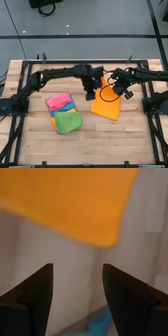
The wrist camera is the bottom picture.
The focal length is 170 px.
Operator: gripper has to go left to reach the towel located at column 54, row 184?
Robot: yes
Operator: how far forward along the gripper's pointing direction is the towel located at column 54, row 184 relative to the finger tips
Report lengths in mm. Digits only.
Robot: 125
